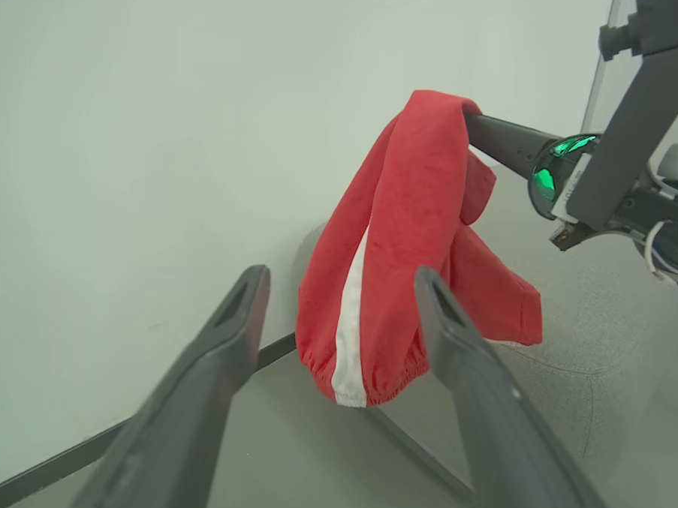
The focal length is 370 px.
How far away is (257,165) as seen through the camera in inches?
25.81

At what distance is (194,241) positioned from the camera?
632mm

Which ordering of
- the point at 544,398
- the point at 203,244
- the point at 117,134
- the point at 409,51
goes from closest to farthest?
the point at 544,398 < the point at 117,134 < the point at 203,244 < the point at 409,51

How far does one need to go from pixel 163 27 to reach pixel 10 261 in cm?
37.5

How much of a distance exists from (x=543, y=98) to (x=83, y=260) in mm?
1343

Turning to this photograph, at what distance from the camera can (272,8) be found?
1.860 feet

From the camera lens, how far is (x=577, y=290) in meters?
0.48

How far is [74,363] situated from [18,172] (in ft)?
1.01

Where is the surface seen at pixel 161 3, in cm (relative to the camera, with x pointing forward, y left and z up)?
(47.6, 23.2, 33.0)

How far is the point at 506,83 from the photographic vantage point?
104.2 cm

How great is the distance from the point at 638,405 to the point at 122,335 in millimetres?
739

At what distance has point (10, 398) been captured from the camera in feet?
1.72

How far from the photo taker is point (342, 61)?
68.3 cm

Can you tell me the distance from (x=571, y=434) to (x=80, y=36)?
73.3cm

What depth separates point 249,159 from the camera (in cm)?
64.0

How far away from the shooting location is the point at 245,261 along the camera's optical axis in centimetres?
71.2

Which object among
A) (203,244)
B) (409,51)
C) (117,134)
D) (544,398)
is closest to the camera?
(544,398)

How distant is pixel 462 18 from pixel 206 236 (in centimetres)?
74.1

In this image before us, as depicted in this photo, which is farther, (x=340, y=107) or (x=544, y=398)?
(x=340, y=107)

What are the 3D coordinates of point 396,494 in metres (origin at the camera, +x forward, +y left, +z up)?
(0.587, -0.096, -0.401)

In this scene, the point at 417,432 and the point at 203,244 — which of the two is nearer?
the point at 417,432

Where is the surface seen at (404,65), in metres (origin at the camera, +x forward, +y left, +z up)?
(0.779, -0.140, 0.399)

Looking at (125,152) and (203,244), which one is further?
(203,244)
